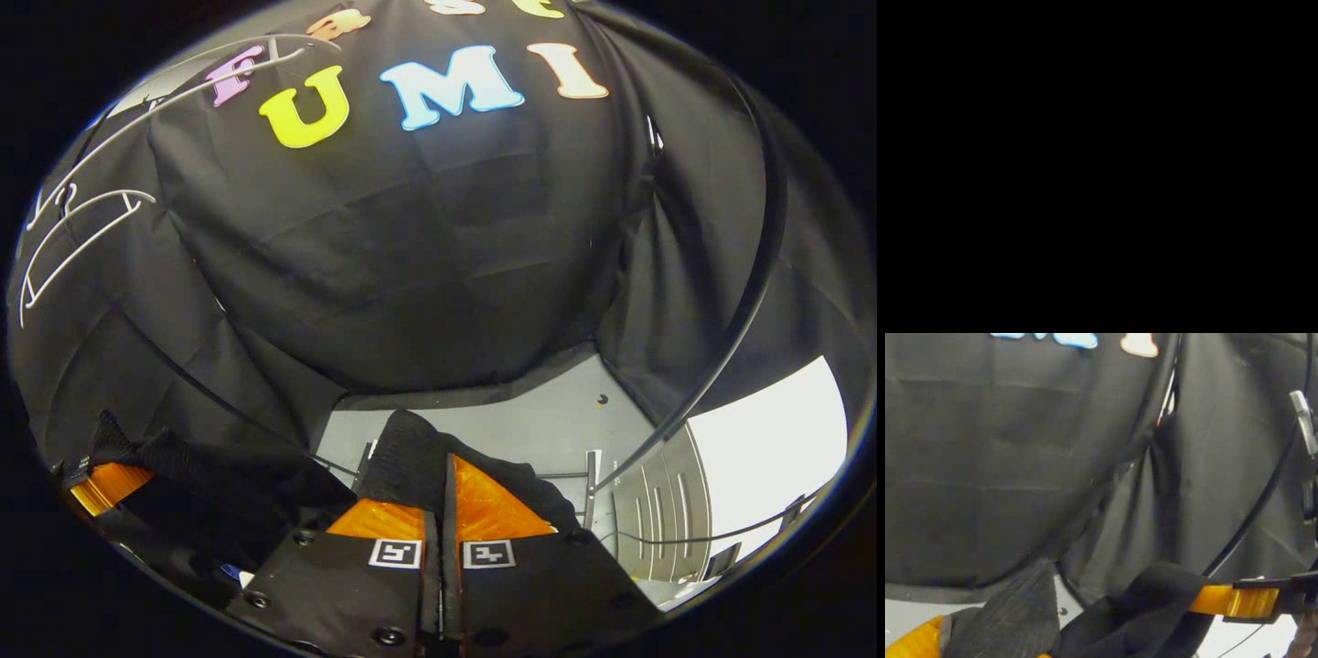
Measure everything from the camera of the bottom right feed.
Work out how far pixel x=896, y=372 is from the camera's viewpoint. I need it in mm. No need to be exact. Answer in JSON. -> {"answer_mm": 621}
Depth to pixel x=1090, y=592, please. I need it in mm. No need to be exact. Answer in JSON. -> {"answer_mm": 1333}
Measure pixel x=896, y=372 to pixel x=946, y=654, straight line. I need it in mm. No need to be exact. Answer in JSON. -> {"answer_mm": 871}
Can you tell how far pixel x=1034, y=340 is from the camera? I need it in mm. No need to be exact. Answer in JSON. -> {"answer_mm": 802}
